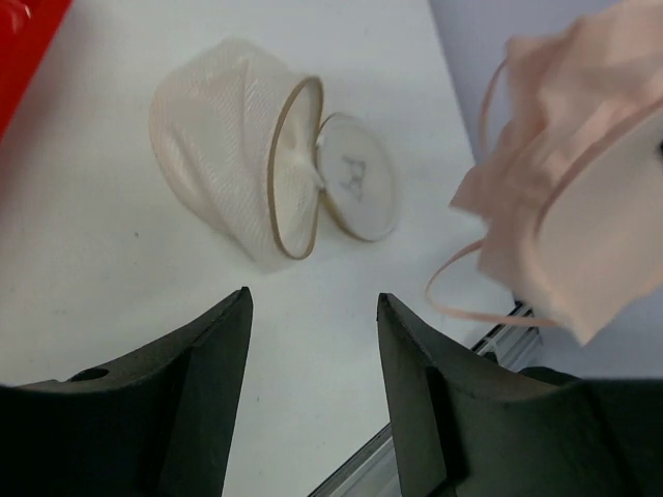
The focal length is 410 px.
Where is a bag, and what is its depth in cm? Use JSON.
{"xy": [247, 157], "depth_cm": 29.8}
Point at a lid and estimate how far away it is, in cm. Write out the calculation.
Pixel: (355, 166)
Endpoints: (345, 115), (371, 241)
Apparent size = √((371 - 345)² + (241 - 115)²) = 129 px
True size ≈ 16.0 cm
Depth = focal length · true size / apparent size = 410 · 16.0 / 129 = 50.9 cm
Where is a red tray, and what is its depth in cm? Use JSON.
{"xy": [28, 21], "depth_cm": 22.8}
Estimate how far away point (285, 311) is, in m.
0.405
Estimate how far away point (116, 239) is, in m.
0.311
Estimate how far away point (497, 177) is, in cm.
17.9
